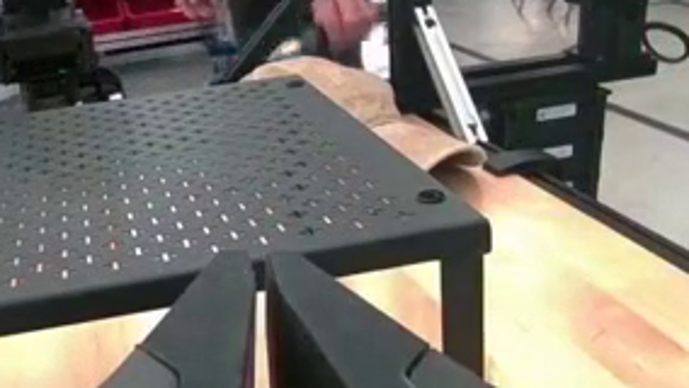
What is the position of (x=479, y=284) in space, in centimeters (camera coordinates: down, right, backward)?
(3.0, 4.3, -27.9)

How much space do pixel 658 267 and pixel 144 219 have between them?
35.8 centimetres

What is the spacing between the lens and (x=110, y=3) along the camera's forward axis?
14.438 feet

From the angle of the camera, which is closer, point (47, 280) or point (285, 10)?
point (47, 280)

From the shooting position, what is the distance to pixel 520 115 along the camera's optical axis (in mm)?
876

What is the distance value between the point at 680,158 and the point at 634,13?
2.261 m

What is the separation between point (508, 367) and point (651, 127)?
312.4 cm

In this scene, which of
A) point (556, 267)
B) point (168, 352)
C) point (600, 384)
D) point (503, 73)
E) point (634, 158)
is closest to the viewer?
point (168, 352)

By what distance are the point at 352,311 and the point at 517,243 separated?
48.4 cm

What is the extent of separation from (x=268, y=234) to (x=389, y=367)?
0.192 m

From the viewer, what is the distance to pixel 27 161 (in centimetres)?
33.4

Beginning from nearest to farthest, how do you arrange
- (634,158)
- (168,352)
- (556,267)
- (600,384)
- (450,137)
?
(168,352) → (600,384) → (556,267) → (450,137) → (634,158)

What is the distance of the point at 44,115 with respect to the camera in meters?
0.401

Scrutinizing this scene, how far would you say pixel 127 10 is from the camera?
4441 millimetres

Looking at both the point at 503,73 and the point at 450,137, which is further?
the point at 503,73

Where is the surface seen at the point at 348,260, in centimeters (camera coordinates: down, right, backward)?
(2.1, 0.0, -25.7)

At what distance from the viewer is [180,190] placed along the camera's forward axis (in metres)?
0.299

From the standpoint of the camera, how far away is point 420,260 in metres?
0.265

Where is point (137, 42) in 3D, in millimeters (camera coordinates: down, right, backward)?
(-899, -1228, -4491)

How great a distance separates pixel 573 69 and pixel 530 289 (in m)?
0.449

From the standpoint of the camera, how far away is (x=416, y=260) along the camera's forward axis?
265 mm

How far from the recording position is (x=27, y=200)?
11.64 inches

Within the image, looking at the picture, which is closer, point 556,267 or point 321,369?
point 321,369
